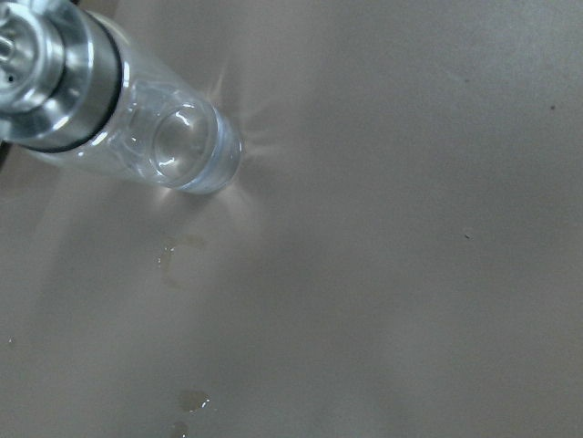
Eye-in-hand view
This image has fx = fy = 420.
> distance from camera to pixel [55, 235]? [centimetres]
31.6 centimetres
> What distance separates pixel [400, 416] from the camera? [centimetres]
28.1 centimetres
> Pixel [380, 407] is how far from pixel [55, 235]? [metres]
0.265 metres
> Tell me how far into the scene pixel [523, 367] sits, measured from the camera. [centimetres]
26.8 centimetres
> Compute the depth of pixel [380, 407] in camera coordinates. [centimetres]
28.2 centimetres
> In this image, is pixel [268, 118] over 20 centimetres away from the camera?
yes
